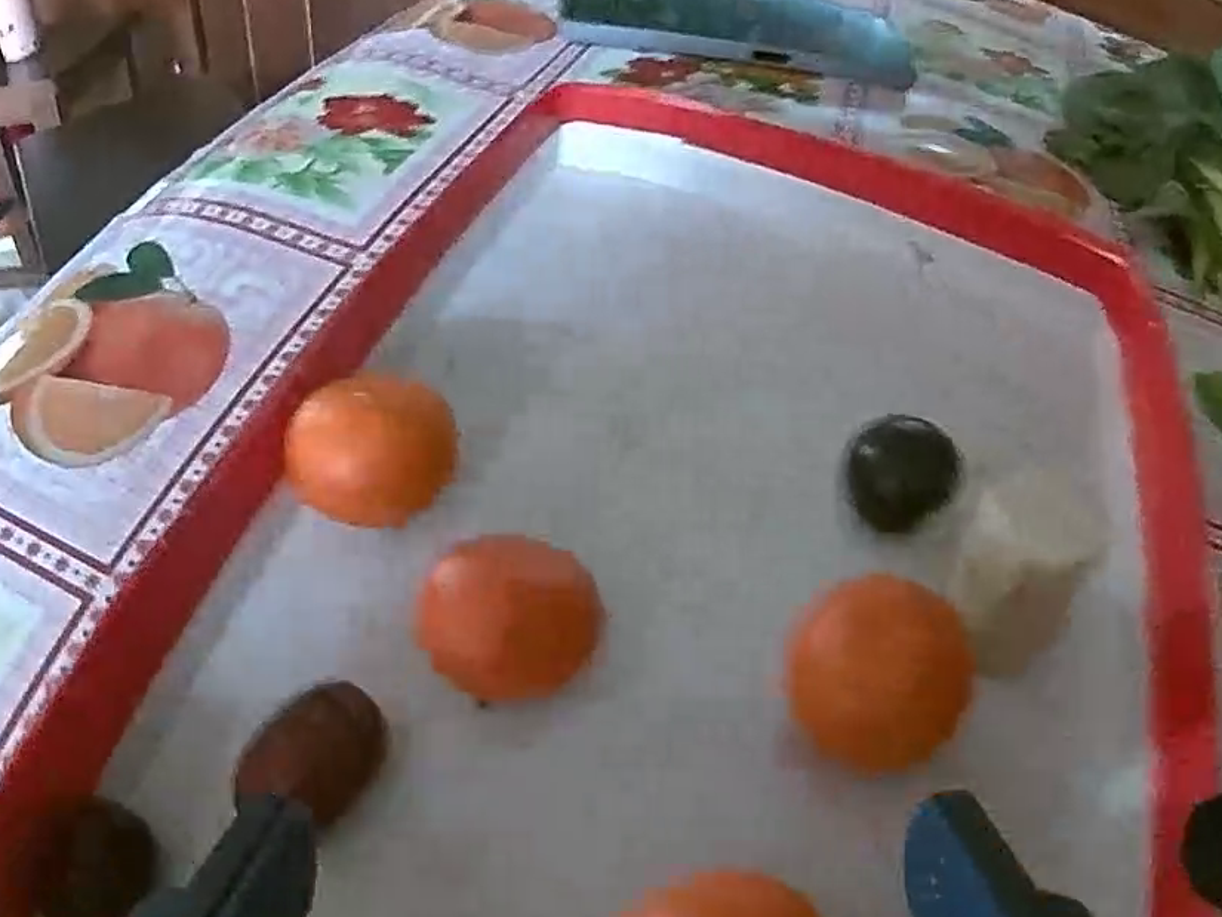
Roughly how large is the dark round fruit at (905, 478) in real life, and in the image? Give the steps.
Actual size ≈ 2.5 cm
Endpoints: (868, 425), (931, 516)
Size in pixels = √((931 - 868)² + (516 - 425)²) = 111 px
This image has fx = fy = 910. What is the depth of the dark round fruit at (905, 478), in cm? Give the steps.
Depth = focal length × actual size / size in pixels = 910 × 2.5 / 111 = 20.5 cm
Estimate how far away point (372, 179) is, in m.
0.27
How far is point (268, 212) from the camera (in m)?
0.25
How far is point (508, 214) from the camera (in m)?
0.26
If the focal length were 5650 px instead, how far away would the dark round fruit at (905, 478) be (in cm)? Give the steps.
Depth = focal length × actual size / size in pixels = 5650 × 2.5 / 111 = 127.3 cm
